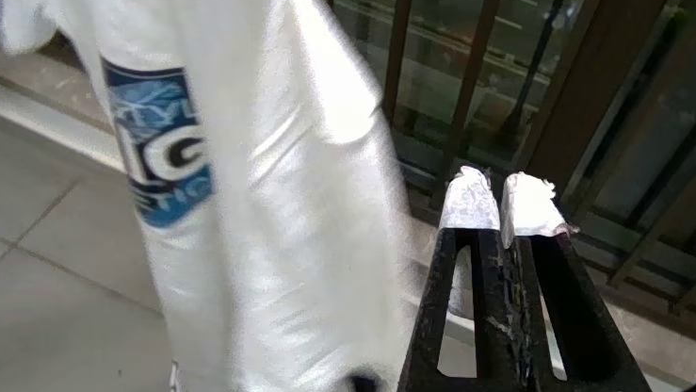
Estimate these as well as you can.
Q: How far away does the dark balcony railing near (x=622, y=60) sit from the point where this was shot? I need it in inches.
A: ~31.5 inches
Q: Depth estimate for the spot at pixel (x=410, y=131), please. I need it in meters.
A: ~1.127 meters
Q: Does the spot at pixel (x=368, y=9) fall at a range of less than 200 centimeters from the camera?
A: Yep
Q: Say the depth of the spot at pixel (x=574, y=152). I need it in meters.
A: ~0.960 meters
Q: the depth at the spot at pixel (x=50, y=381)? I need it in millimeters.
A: ~1321 millimeters
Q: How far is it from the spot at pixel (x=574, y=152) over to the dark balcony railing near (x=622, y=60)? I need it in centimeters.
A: ~19.8 centimeters
